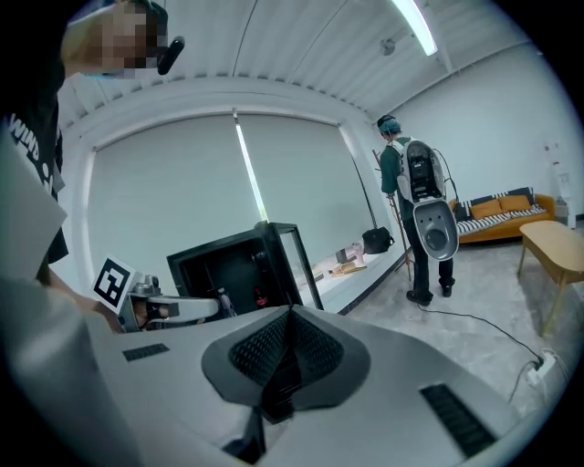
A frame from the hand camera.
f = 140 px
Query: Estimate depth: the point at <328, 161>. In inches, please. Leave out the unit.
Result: 67.7
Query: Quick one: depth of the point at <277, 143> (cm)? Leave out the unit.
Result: 140.9
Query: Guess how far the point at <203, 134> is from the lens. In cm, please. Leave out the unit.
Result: 106.6
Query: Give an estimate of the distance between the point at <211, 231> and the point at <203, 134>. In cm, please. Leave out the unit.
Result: 101.2
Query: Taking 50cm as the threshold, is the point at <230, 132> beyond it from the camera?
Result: yep
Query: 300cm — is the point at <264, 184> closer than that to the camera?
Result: yep
